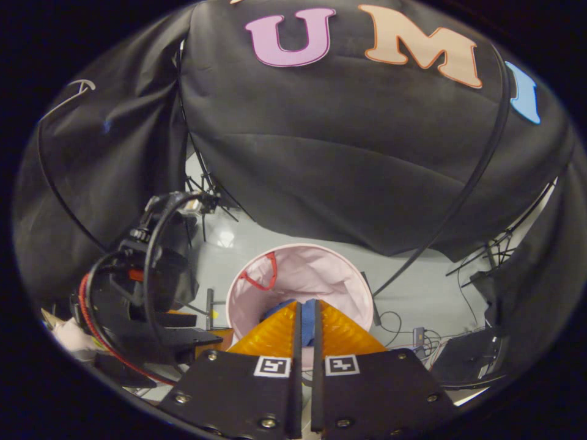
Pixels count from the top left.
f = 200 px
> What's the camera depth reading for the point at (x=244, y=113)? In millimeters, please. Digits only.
550
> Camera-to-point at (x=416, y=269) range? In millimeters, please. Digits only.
944
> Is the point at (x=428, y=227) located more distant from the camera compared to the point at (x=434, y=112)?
Yes.
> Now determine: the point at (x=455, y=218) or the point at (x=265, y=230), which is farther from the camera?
point at (x=265, y=230)
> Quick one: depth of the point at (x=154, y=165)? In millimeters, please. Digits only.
584
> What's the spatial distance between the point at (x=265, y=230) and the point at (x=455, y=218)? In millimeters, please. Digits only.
935
